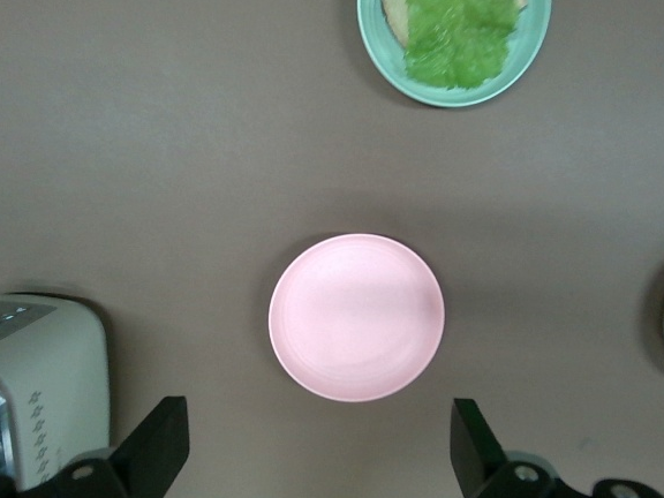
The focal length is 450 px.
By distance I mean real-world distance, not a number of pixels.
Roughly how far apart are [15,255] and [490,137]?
0.54 m

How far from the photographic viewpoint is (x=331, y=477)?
0.56 metres

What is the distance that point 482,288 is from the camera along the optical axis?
525mm

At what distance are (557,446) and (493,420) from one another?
3.90 inches

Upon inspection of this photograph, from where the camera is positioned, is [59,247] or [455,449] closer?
[455,449]

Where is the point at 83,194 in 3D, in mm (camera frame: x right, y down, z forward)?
(-266, -59, 486)

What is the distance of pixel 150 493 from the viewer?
0.409 ft

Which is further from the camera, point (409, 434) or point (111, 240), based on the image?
point (409, 434)

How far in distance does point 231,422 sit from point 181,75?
1.311 feet

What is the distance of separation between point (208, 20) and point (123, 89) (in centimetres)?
11.2

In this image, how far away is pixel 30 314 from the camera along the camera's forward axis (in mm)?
443

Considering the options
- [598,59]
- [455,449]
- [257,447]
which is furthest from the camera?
[257,447]

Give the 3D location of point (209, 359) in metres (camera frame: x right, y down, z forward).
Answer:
(-0.144, 0.130, 0.528)

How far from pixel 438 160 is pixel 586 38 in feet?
0.68

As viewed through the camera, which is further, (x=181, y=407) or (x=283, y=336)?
(x=283, y=336)

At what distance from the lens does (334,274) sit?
0.51 meters

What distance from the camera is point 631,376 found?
554 millimetres

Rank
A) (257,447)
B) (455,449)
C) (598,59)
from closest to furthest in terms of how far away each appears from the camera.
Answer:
(455,449), (598,59), (257,447)

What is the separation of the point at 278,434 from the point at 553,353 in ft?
1.17

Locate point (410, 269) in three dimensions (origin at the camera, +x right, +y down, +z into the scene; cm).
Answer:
(9.1, 2.3, 50.9)

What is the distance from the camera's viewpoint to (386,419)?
1.811 ft

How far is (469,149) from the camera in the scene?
1.618 feet

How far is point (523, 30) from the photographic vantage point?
18.05 inches
